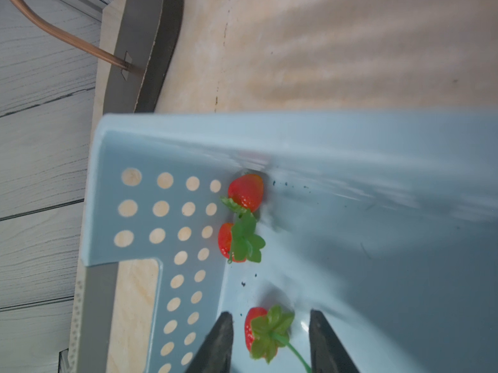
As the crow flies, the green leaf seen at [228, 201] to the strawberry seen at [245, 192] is 0.013m.
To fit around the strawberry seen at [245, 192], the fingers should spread 0.020m.
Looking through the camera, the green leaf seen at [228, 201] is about 0.131m away.
